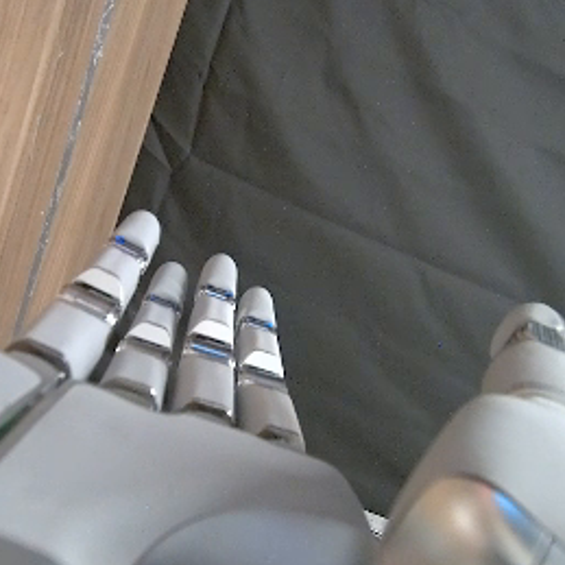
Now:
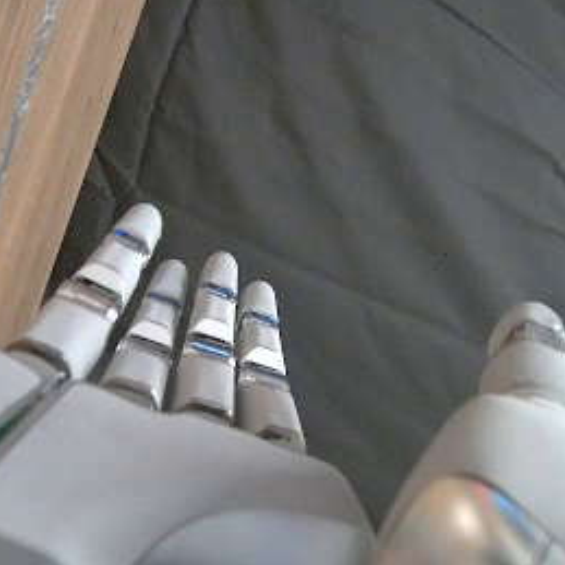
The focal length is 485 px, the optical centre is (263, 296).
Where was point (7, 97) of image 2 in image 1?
[86, 40]
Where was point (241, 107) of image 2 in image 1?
[293, 70]
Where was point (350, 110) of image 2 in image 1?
[403, 68]
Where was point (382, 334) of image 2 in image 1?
[439, 299]
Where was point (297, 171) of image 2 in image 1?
[350, 133]
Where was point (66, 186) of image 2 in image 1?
[126, 151]
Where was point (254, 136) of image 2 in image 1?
[306, 99]
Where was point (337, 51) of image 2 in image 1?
[389, 8]
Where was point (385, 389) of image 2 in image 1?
[441, 356]
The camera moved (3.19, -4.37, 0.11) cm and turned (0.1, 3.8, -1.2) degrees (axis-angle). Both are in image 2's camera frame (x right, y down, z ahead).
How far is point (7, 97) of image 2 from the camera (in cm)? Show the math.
Match in image 1: (86, 40)
Lens distortion: small, but non-square pixels can throw off triangulation
Estimated depth: about 33.8 cm
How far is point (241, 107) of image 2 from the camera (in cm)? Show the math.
Match in image 1: (293, 70)
Lens distortion: small, but non-square pixels can throw off triangulation
Estimated depth: about 63.9 cm
